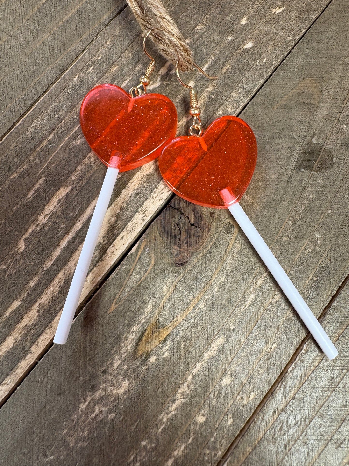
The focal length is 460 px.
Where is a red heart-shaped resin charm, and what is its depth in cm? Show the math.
Position in the image: (210, 162)
Opposite edges: (167, 184), (255, 140)
Size in pixels = √((255 - 167)² + (184 - 140)²) = 98 px
Physical size ≈ 2.3 cm
Depth = focal length × physical size / size in pixels = 460 × 2.3 / 98 = 10.8 cm
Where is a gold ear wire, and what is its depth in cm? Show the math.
Position in the image: (194, 101)
Opposite edges: (193, 63), (197, 136)
Size in pixels = √((197 - 193)² + (136 - 63)²) = 73 px
Physical size ≈ 1.7 cm
Depth = focal length × physical size / size in pixels = 460 × 1.7 / 73 = 10.7 cm
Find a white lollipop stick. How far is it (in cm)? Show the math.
Position in the image: (85, 256)
Opposite edges: (59, 343), (113, 168)
Size in pixels = √((113 - 59)² + (343 - 168)²) = 183 px
Physical size ≈ 4.1 cm
Depth = focal length × physical size / size in pixels = 460 × 4.1 / 183 = 10.3 cm
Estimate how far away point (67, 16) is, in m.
0.118
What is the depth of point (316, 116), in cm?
11.5
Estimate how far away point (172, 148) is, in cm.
10.7
